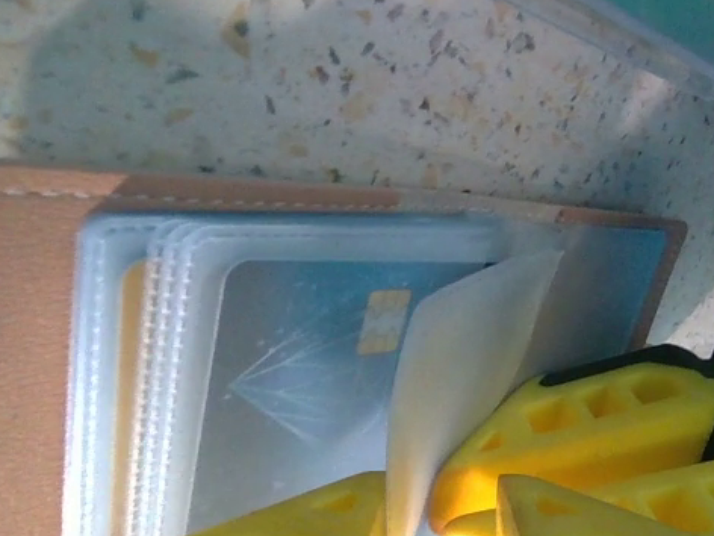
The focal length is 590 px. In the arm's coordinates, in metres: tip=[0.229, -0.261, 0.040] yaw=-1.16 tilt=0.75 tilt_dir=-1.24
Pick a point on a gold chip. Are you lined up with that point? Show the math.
Gold chip: pixel (384, 321)
Spot straight below the gripper: (397, 463)
Gap right in the image: about 0.002 m
Gap up in the image: about 0.025 m
Image right, in the arm's axes = (cos(yaw), sin(yaw)) = (cos(-1.16), sin(-1.16)) = (0.399, -0.917)
Image up, in the arm's axes = (-sin(yaw), cos(yaw)) = (0.917, 0.399)
Move = gap right * image right + gap up * image up = 0.002 * (0.399, -0.917) + 0.025 * (0.917, 0.399) = (0.024, 0.008) m
Goal = tip + move = (0.229, -0.261) + (0.024, 0.008) = (0.253, -0.253) m
Distance to move = sqrt(0.024^2 + 0.008^2) = 0.025 m
Lined up (within 0.02 m)? 0.025 >= 0.02, so no
